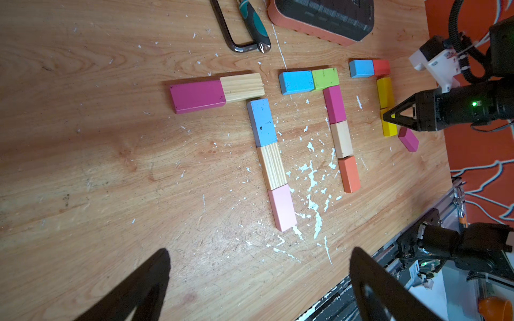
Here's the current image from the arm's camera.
the yellow block at (384, 85) left-right relation to gripper: right
lateral correction for the magenta block at (195, 96): left
left-right and up-down from the gripper's centerline to the blue block at (261, 119): right: 0.003 m and up: 0.016 m
approach-axis distance from the jaw tips to the magenta block at (195, 96): 0.156 m
fingertips to the yellow block at (384, 85) along approach axis: 0.350 m
required vertical TCP shift to the magenta block at (195, 96), wrist frame: up: 0.050 m
